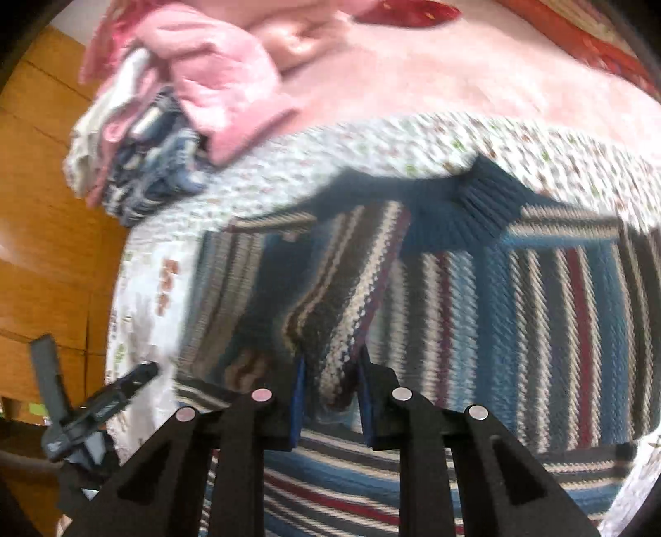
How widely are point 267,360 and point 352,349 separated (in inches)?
4.81

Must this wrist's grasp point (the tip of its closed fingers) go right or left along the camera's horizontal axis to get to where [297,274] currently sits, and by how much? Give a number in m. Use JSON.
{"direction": "left", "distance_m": 0.029}

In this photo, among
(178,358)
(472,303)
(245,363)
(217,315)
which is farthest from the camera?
(178,358)

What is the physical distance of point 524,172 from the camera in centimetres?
16.8

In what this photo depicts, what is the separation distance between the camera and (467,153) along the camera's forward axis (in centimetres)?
19.3

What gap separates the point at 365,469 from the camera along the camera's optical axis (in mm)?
155

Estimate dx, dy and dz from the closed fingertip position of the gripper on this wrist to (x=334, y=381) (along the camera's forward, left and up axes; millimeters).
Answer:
(-19, -1, -10)

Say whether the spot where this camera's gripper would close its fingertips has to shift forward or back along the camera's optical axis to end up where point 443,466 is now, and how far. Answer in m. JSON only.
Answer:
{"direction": "back", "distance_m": 0.086}

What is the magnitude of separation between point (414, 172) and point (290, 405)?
21.5 cm

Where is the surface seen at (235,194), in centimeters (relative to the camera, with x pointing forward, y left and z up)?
(31.5, 12.9, 11.8)

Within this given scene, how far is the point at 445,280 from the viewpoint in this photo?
0.164 meters

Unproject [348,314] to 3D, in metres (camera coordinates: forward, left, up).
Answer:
(0.117, -0.008, -0.015)

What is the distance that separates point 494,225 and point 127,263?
71.4 cm

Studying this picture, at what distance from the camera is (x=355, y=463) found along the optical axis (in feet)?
0.523

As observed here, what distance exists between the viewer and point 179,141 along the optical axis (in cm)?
30.1

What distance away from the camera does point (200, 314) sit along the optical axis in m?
0.268

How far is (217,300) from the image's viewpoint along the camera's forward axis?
0.258 m

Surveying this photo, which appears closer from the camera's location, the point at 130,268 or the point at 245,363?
the point at 245,363

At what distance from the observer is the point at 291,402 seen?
0.248 ft

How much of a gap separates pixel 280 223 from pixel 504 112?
289 millimetres

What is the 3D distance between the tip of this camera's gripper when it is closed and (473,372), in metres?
0.097

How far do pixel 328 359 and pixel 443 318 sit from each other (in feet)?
0.295

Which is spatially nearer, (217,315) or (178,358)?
(217,315)

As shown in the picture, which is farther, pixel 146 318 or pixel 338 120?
pixel 146 318

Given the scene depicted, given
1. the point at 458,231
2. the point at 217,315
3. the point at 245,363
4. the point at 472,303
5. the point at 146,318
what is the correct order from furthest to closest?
the point at 146,318
the point at 217,315
the point at 245,363
the point at 458,231
the point at 472,303

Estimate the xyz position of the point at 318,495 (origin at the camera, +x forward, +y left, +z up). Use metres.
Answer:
(0.162, 0.011, -0.186)

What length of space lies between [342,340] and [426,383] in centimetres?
8.1
